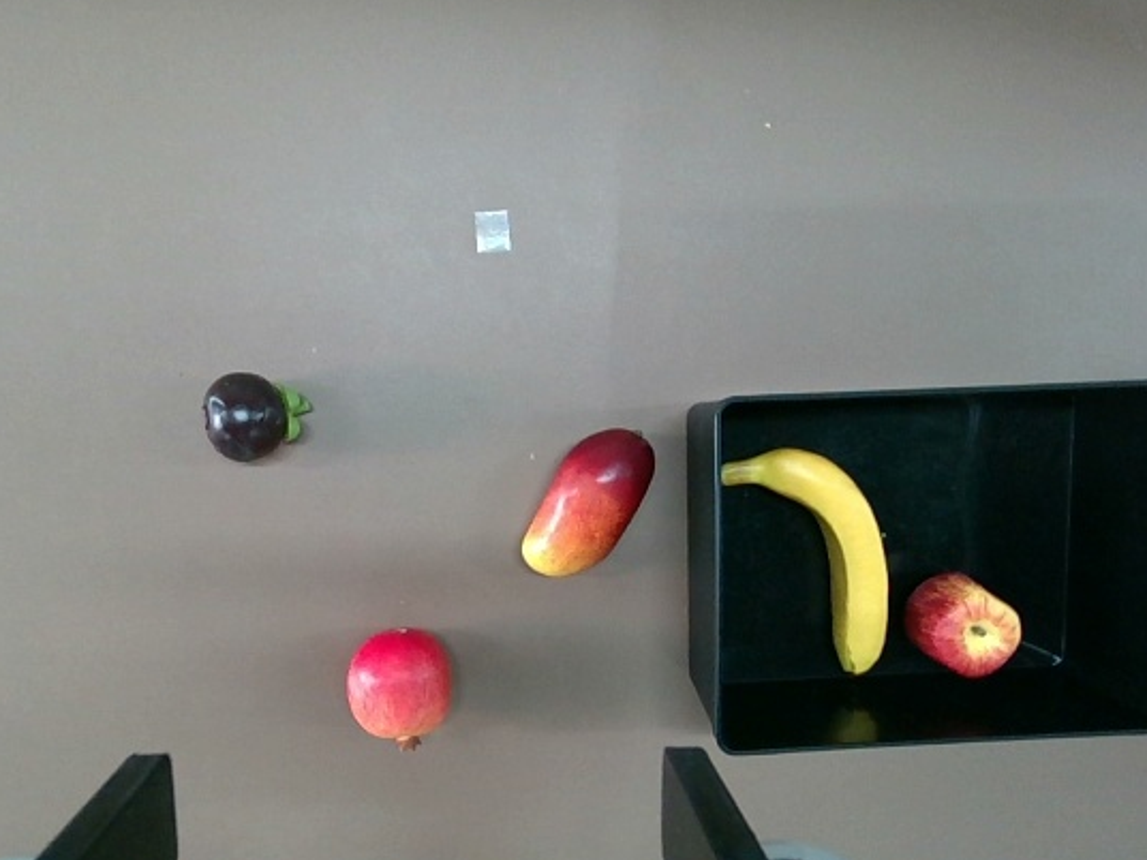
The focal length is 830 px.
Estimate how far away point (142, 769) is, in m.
0.141
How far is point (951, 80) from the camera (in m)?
0.602
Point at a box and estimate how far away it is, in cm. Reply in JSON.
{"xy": [702, 574], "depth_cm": 58.9}
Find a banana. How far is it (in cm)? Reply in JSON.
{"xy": [846, 557], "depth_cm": 60.2}
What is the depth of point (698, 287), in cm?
61.6
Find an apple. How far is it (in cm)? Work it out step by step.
Pixel: (961, 625)
Edge pixels: (936, 660), (986, 591)
Size in the image = sqrt((986 - 936)**2 + (660 - 591)**2) = 85 px
Physical size ~ 6.1 cm
Depth = focal length * physical size / size in the image = 830 * 6.1 / 85 = 59.6 cm
